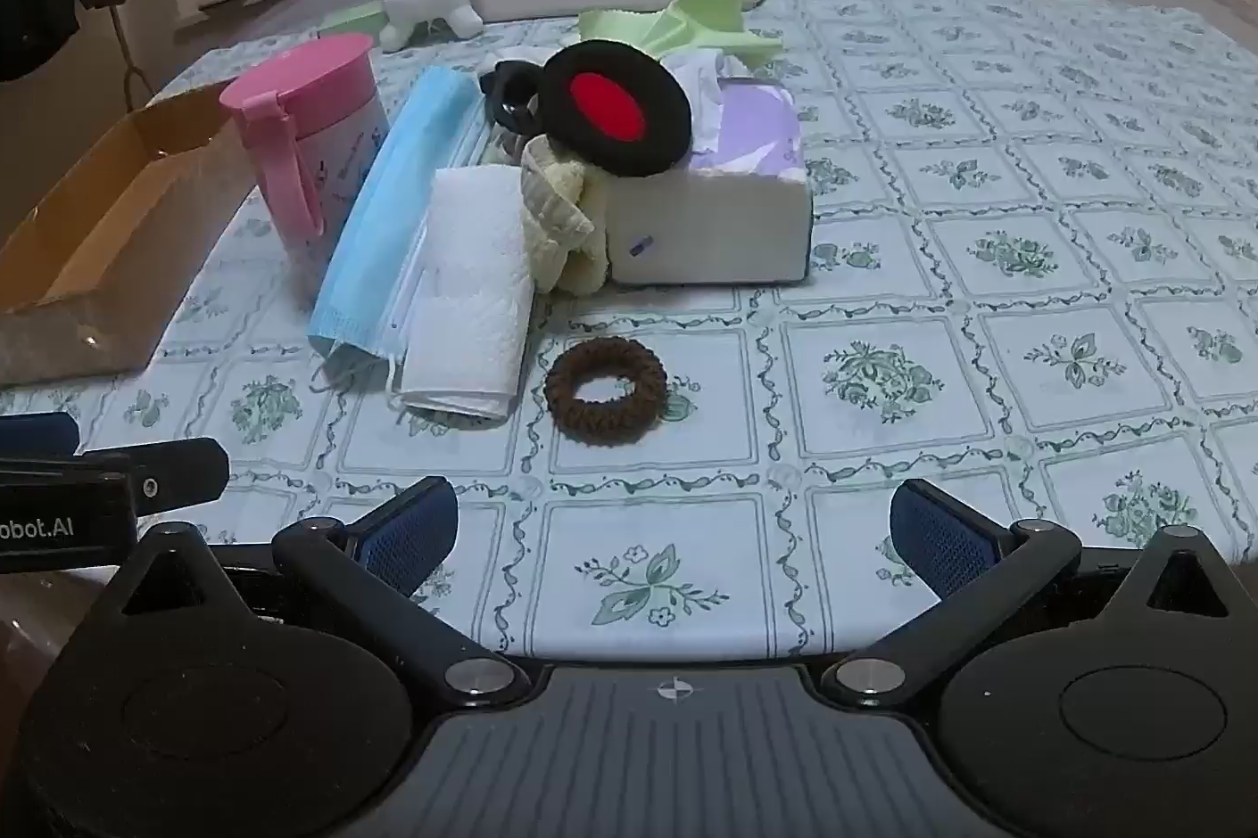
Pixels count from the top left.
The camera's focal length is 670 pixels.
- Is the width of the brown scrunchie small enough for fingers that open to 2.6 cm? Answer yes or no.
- No.
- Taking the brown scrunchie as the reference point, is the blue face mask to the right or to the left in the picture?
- Left.
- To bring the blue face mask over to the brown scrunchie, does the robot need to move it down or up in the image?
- Down.
